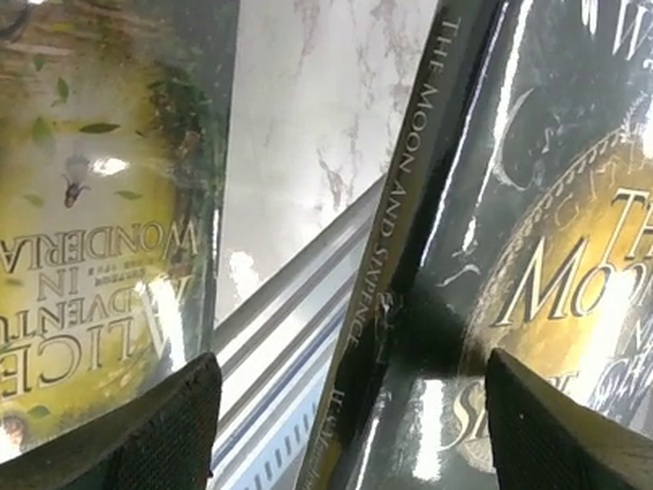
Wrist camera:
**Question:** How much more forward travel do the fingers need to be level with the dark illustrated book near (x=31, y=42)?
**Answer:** 92 mm

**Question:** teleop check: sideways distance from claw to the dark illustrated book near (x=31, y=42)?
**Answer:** left by 94 mm

